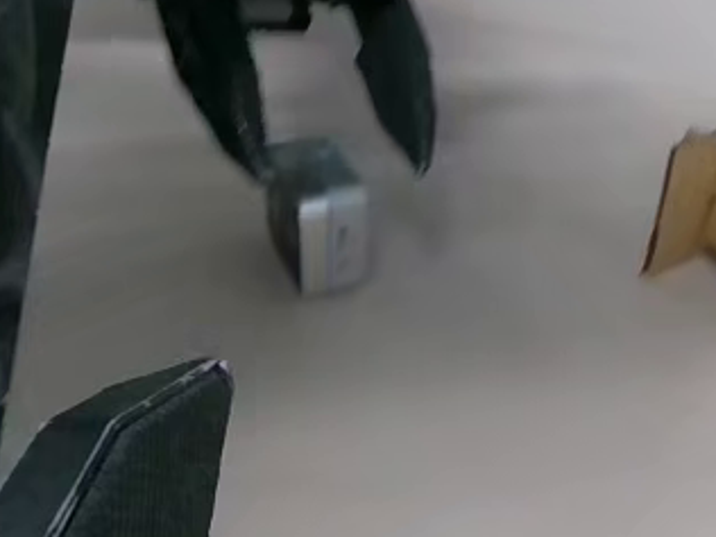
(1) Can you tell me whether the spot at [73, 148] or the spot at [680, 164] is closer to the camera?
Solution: The spot at [680, 164].
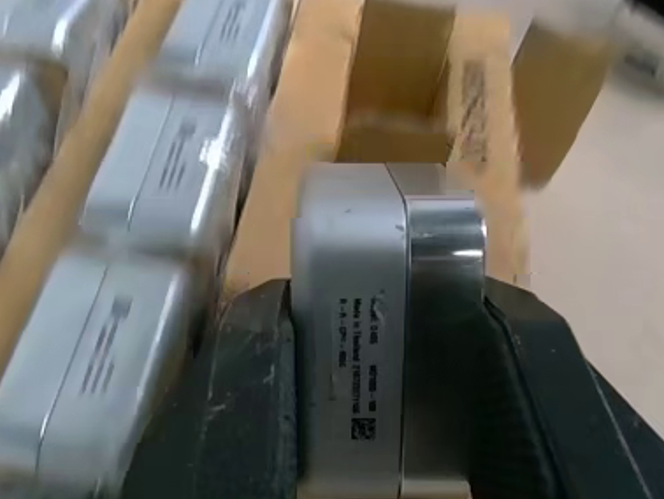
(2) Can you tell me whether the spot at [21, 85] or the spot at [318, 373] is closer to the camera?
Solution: The spot at [318, 373].
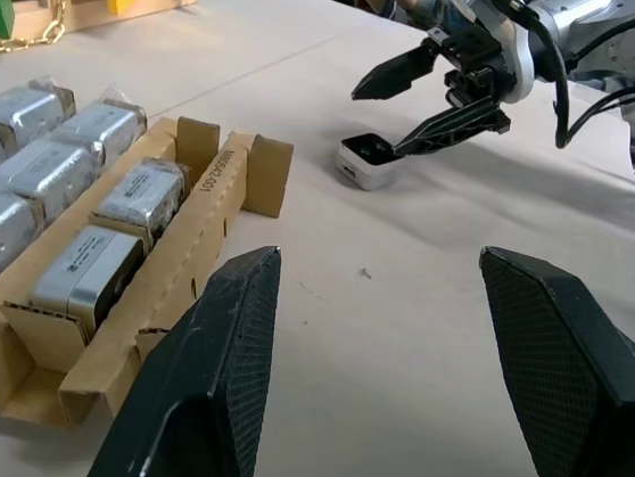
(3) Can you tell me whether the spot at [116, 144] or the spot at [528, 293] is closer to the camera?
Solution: The spot at [528, 293].
